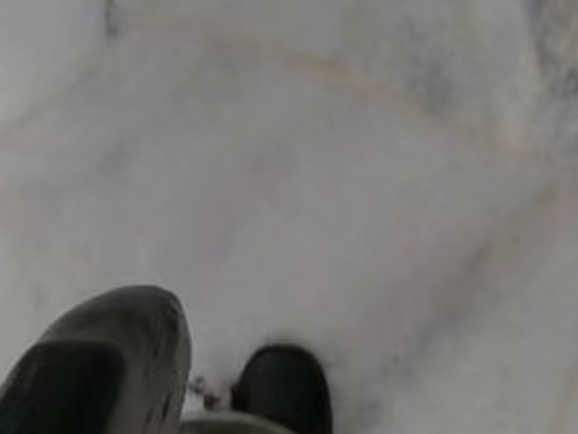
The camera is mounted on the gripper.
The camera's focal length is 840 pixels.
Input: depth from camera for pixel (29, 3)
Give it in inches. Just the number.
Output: 25.8
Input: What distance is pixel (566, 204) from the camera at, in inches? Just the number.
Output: 24.2
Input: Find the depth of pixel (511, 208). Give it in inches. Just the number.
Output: 24.3
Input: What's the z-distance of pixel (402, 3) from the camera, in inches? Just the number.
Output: 24.7
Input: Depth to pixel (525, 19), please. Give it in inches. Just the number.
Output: 24.4
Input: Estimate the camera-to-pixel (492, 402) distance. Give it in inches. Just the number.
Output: 24.2
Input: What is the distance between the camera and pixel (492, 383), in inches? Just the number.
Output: 24.2
